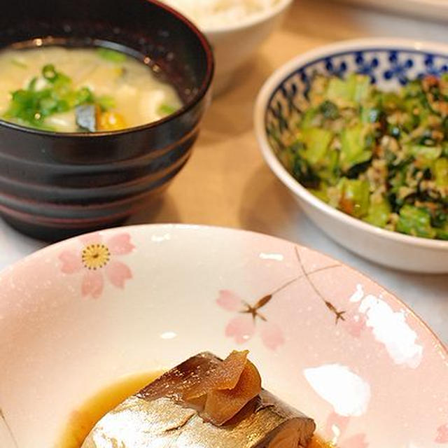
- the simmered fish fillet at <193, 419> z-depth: 42.2 centimeters
